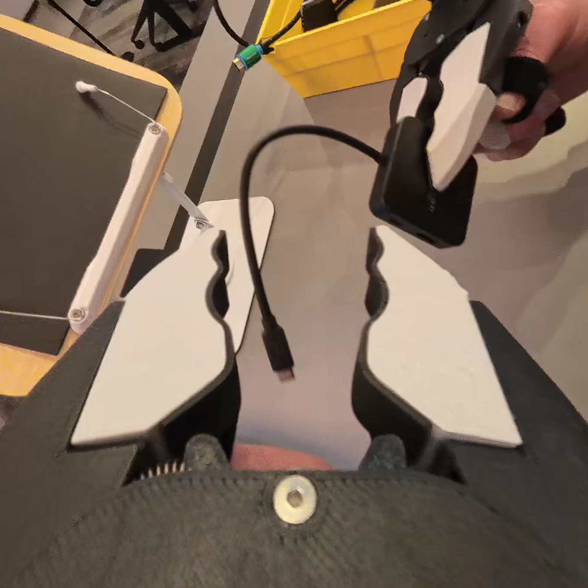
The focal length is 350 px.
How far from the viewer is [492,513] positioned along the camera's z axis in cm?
5.1

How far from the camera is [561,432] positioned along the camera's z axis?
6.3cm

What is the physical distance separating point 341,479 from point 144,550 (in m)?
0.027

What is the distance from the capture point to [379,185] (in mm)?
181

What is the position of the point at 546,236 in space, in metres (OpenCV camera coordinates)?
(0.215, -0.050, 0.289)

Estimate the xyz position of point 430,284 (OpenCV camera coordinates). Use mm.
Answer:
(38, -3, 95)

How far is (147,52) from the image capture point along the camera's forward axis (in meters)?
2.610

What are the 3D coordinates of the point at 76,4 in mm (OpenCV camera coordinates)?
(-2799, -3739, 4126)

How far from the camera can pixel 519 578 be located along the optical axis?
46 mm

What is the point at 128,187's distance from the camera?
319mm

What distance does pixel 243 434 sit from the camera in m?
0.395

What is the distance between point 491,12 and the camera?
17.4 cm

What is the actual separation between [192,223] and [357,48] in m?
0.335

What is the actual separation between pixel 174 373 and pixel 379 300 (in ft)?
0.176

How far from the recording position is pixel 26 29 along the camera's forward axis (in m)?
0.331
